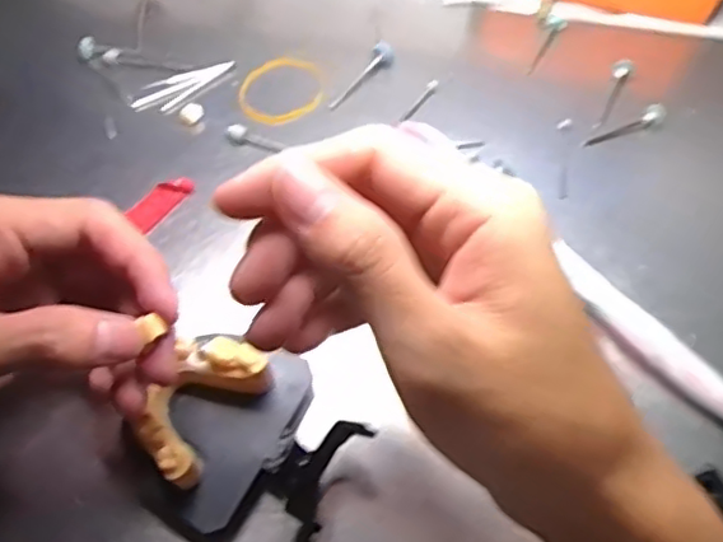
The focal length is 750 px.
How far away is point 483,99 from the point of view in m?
0.39

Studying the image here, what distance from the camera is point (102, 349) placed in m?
0.23

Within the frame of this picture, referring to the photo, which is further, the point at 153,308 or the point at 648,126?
the point at 648,126

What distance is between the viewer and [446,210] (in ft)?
0.61

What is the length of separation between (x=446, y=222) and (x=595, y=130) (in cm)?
21.2

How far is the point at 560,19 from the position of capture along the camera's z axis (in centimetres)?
41.0

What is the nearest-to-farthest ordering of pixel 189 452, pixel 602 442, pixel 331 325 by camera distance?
1. pixel 602 442
2. pixel 331 325
3. pixel 189 452

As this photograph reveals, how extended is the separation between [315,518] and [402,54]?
0.24 metres

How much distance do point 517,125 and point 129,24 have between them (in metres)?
0.22

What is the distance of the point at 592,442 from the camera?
174mm

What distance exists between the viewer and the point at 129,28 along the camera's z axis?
41.1 centimetres

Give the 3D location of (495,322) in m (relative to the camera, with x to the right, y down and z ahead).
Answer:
(0.031, 0.012, 0.175)

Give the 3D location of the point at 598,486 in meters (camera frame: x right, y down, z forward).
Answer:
(0.055, 0.050, 0.176)

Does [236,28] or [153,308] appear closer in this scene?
[153,308]

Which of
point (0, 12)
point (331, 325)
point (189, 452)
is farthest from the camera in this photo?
point (0, 12)

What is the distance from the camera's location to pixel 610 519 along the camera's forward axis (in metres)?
0.18

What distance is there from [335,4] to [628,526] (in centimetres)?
32.4

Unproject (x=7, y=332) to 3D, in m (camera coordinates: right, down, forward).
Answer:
(-0.104, 0.018, 0.219)

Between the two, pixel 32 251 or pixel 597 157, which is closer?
pixel 32 251

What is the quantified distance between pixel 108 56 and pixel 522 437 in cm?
31.9

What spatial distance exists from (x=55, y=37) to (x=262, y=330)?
286 mm

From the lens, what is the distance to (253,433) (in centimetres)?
28.1

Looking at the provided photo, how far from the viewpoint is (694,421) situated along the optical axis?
28.8cm
